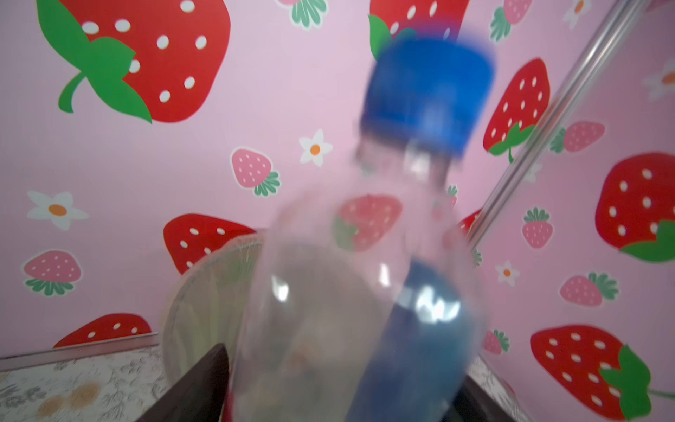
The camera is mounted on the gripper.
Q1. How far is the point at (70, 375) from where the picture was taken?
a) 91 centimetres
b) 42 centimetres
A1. b)

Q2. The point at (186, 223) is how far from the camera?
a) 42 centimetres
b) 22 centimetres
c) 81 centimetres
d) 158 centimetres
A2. a)

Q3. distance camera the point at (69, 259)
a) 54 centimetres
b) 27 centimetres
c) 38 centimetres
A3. c)

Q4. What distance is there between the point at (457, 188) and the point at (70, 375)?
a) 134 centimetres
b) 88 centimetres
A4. b)

